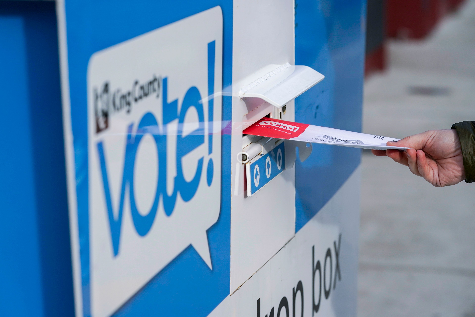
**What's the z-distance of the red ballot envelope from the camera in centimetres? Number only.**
100.0

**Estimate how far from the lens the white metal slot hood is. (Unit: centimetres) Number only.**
102.3

